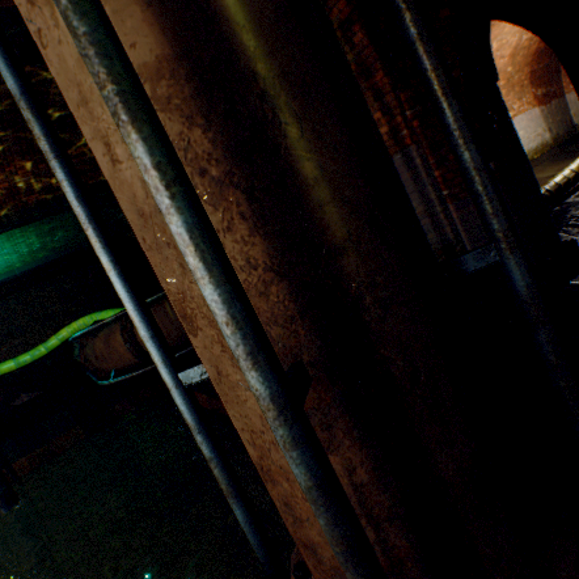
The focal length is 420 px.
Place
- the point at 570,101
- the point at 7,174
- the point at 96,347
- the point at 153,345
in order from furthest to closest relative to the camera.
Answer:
1. the point at 570,101
2. the point at 96,347
3. the point at 7,174
4. the point at 153,345

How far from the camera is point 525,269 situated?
1.54 metres

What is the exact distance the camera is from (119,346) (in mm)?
7402

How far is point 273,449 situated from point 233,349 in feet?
1.99

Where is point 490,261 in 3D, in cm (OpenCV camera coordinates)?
(74, -11, 158)

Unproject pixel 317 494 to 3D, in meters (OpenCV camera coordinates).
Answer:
(0.07, 0.50, 1.03)

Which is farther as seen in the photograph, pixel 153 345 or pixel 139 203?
pixel 153 345

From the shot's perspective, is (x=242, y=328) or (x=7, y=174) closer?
(x=242, y=328)

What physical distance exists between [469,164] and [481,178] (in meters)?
0.07

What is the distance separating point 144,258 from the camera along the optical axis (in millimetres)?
17918

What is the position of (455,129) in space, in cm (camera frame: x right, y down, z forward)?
(57, -56, 148)

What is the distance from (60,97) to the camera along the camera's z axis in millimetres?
5182

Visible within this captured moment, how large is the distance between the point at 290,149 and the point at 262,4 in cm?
42

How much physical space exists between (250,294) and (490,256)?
0.92m

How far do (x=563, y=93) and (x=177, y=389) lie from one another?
20.7 metres

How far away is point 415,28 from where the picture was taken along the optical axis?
1.43 m

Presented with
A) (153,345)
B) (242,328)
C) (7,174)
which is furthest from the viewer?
(7,174)

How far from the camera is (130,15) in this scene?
115cm

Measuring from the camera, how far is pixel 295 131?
4.01 feet

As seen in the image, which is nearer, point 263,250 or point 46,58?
point 263,250

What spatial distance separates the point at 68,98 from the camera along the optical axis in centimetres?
138

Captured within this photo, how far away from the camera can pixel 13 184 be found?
6.61 m

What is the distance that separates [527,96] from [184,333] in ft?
51.3
